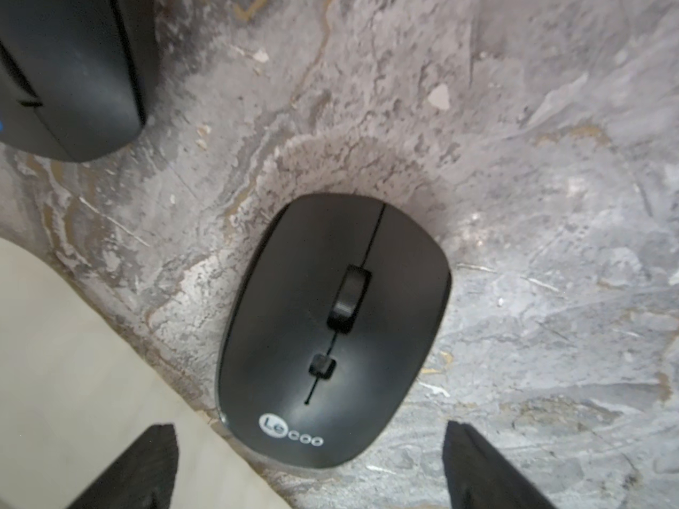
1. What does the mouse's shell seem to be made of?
It seems to be made of matte black plastic.
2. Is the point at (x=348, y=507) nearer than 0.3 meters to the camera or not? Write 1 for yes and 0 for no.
1
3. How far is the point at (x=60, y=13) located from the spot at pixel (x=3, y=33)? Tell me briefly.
0.014 meters or so.
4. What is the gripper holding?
The gripper isn't holding anything.
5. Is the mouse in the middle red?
No, it isn't.
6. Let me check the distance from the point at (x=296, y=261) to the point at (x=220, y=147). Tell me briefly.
That's roughly 0.039 meters.
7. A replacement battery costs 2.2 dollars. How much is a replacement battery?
A replacement battery costs 2.2 dollars.
